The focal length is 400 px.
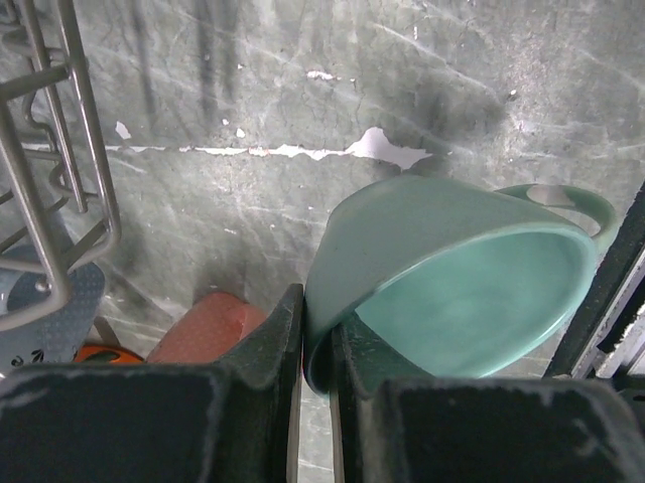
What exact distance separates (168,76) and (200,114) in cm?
2.0

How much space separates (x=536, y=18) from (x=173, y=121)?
0.533ft

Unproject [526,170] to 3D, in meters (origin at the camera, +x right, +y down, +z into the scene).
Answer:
(0.099, -0.035, 0.189)

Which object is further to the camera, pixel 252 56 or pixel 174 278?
pixel 174 278

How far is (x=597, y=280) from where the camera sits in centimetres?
22.3

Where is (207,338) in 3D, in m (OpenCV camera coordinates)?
(-0.062, 0.051, 0.213)

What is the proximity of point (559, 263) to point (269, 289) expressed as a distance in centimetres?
16.7

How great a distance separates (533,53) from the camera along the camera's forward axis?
160 millimetres

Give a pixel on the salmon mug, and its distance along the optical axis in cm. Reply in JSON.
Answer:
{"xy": [208, 326], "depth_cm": 22.2}

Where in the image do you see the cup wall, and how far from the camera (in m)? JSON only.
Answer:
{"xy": [454, 282], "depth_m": 0.154}

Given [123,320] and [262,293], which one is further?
[123,320]

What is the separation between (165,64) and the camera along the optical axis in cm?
17.5

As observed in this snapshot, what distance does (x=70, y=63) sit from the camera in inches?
4.57

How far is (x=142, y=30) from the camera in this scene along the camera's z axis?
16.7 centimetres

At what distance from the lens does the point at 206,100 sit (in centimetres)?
18.3

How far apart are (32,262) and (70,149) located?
6.2 cm

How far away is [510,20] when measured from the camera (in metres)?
0.153

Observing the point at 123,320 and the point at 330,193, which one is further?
the point at 123,320

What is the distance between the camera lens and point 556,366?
10.65 inches
